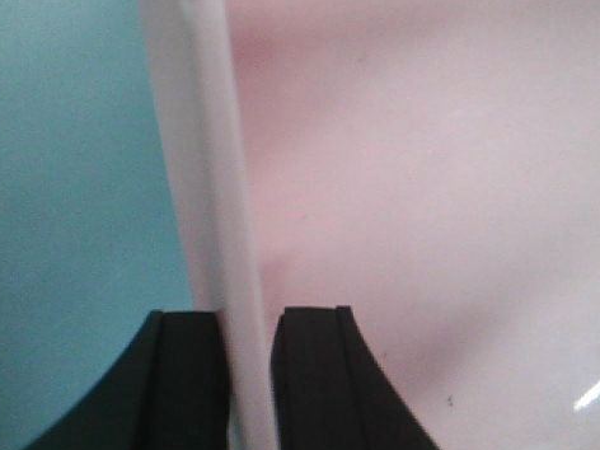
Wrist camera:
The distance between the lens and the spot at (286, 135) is 19.3 cm.
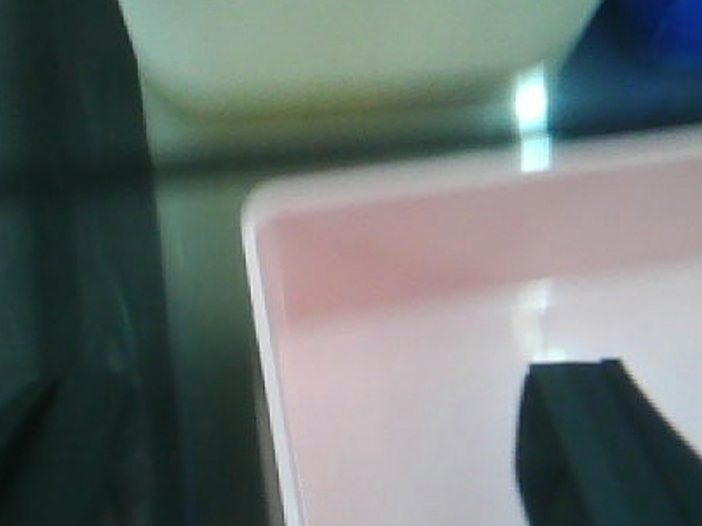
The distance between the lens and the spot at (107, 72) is 44.7 cm.
